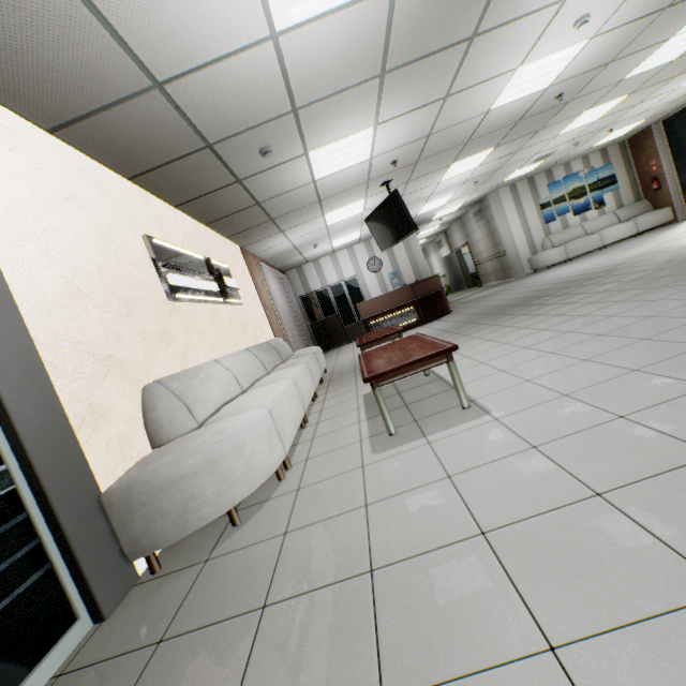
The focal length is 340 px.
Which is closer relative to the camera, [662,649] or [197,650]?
[662,649]

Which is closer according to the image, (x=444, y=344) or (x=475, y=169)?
(x=444, y=344)

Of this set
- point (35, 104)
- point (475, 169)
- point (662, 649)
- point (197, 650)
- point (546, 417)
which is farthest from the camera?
point (475, 169)

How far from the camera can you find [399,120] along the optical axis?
4730mm

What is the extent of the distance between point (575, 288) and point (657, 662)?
6766 millimetres

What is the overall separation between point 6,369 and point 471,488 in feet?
8.16

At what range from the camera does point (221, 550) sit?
81.6 inches

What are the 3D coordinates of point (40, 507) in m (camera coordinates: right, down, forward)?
(-1.56, 0.85, 1.77)

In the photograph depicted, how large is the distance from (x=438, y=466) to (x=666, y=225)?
15114mm

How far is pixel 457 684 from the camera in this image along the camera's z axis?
953mm

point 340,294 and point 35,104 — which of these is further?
point 340,294

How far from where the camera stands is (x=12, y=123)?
247 cm

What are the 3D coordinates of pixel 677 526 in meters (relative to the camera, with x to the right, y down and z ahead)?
(1.13, 0.62, 1.16)

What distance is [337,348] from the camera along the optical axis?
12219mm

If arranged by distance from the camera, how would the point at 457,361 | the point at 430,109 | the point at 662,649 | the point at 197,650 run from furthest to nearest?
the point at 430,109
the point at 457,361
the point at 197,650
the point at 662,649

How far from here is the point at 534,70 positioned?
4.75 m

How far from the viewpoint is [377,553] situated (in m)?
1.56

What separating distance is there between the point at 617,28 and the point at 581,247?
8.42m

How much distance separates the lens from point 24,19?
6.46ft

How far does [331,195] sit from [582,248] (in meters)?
9.65

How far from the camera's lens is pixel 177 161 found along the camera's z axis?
3.79 m

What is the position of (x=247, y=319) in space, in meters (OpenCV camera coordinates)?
(-1.74, -0.42, 6.23)

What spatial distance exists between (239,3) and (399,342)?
315 cm
